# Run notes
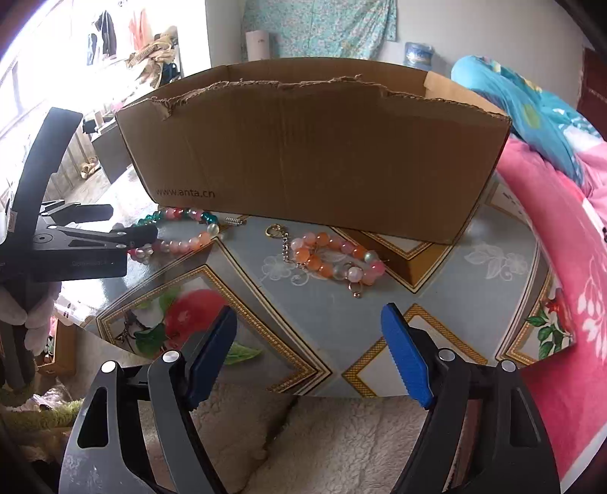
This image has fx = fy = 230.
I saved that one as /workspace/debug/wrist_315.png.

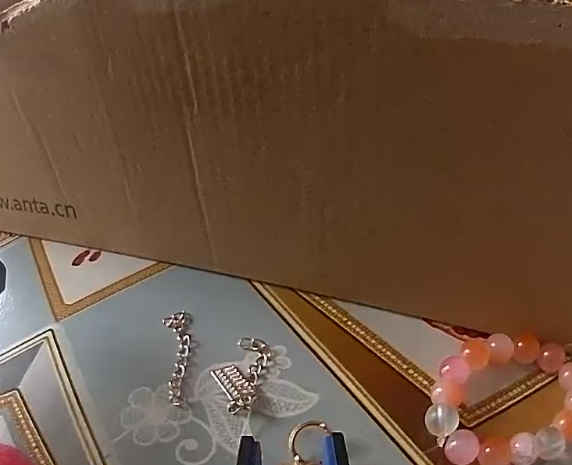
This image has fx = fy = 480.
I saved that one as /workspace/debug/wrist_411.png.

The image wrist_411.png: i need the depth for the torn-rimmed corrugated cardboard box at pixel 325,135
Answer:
12.8 cm
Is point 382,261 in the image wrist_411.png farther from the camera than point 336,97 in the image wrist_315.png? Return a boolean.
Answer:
true
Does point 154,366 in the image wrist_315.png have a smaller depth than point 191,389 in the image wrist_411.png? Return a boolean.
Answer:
true
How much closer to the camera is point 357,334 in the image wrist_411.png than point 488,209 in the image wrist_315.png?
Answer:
2.7 cm
